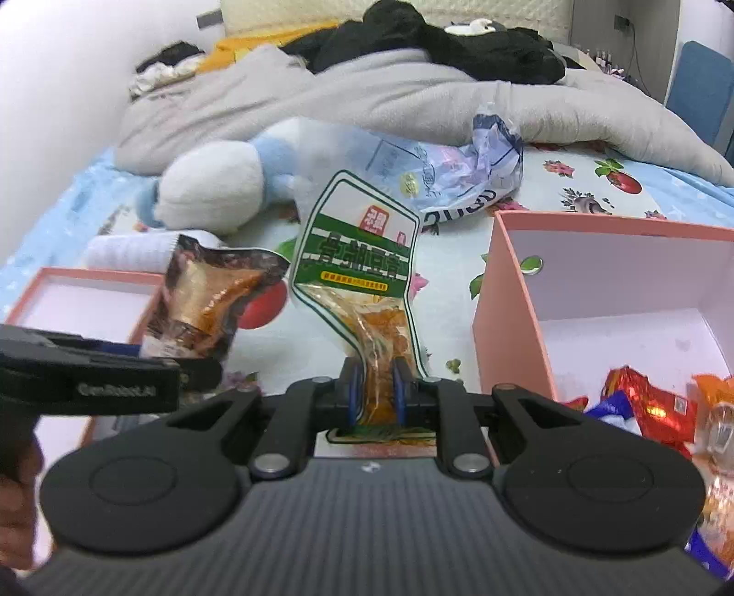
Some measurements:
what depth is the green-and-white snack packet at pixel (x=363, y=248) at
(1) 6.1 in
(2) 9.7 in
(1)
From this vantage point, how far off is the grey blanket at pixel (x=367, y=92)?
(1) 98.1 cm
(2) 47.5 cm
(2)
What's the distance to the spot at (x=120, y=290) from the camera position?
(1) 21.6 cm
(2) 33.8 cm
(2)
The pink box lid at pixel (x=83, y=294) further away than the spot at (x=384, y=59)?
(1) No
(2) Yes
(1)
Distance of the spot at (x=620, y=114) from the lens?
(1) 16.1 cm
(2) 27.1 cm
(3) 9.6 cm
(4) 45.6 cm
(4)
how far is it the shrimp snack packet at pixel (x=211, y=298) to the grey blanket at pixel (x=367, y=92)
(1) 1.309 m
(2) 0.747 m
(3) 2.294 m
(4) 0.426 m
(4)
